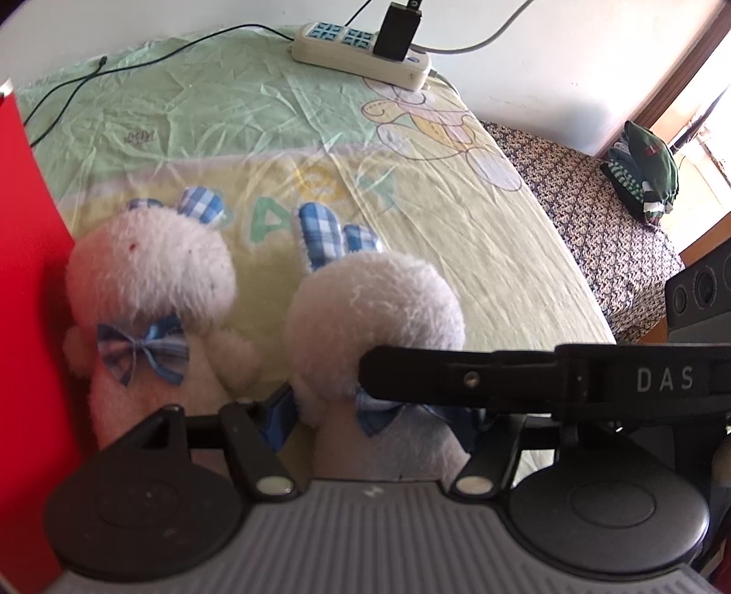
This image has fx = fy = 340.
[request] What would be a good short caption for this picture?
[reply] Gripper reaching toward two plush toys
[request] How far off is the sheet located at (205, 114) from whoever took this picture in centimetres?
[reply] Approximately 24 cm
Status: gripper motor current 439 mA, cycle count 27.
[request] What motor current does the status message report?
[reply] The gripper motor current is 439 mA.
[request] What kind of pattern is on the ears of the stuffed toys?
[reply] The ears have a blue and white checked pattern.
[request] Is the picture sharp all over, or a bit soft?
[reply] A bit soft
